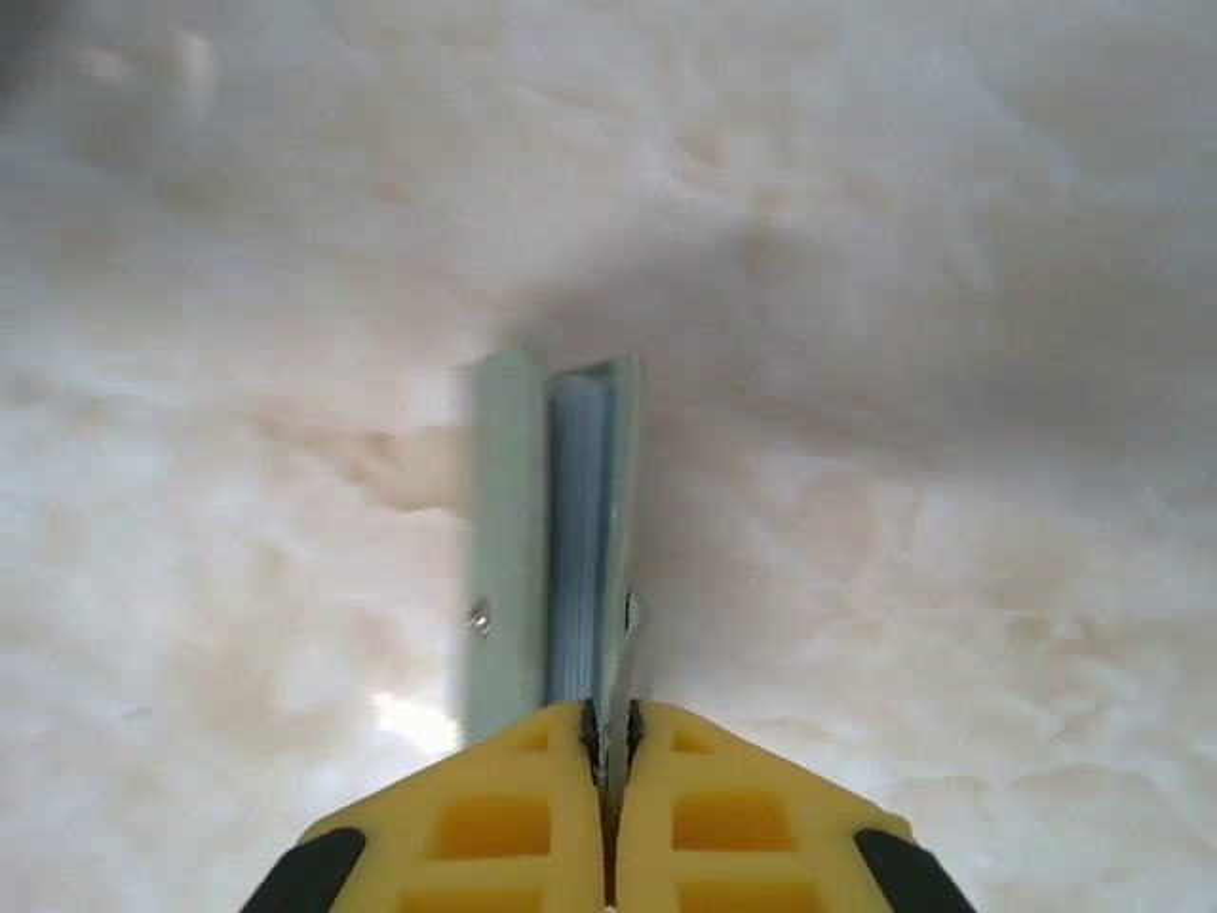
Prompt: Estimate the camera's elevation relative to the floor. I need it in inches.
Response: 7.3 inches

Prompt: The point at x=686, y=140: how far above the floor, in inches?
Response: 0.0 inches

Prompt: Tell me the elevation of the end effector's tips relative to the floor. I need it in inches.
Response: 3.8 inches

